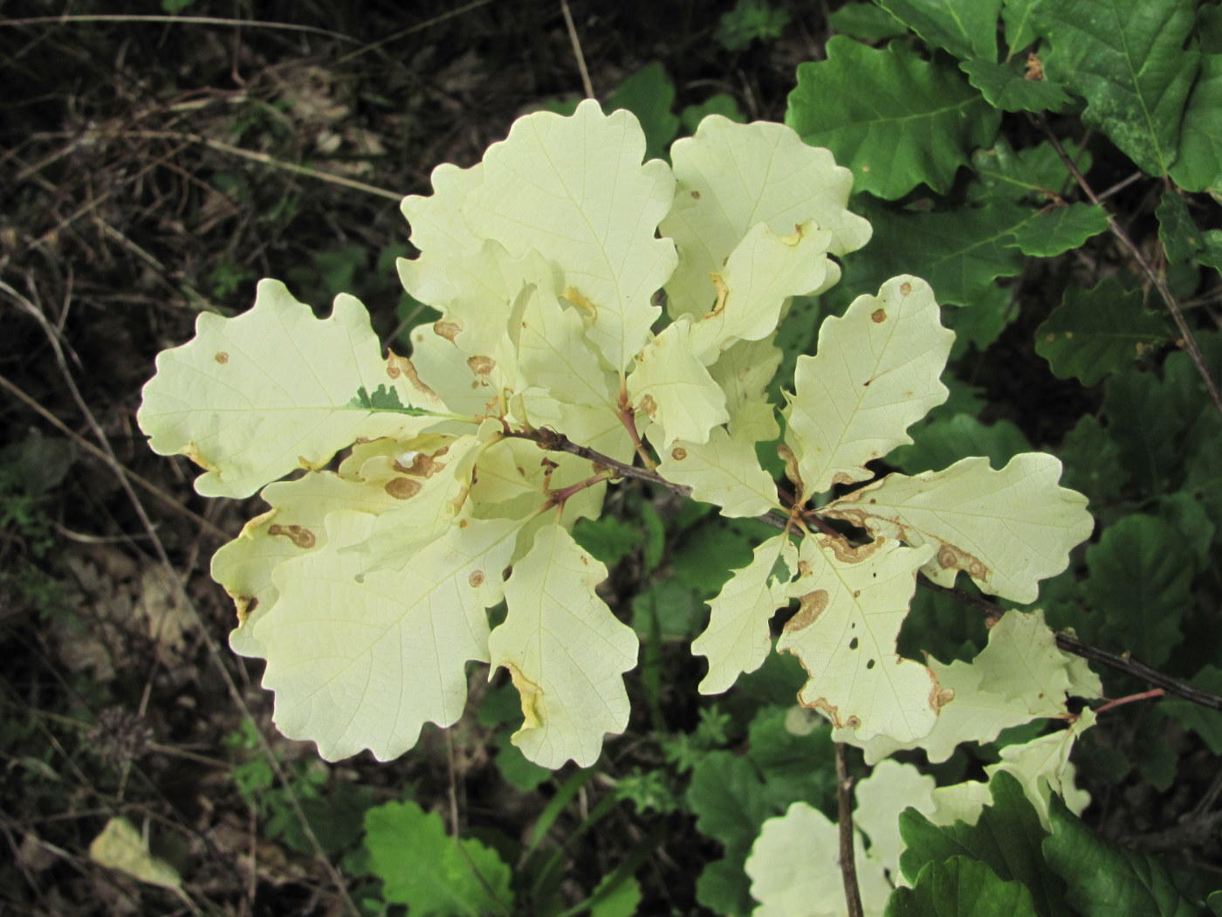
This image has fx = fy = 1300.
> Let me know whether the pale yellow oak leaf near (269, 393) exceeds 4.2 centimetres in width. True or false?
true
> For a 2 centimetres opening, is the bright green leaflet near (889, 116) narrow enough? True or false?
false
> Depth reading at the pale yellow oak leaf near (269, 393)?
roughly 39.1 centimetres
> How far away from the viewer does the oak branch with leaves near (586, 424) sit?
roughly 40.5 centimetres
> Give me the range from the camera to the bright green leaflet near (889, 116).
roughly 45.6 centimetres
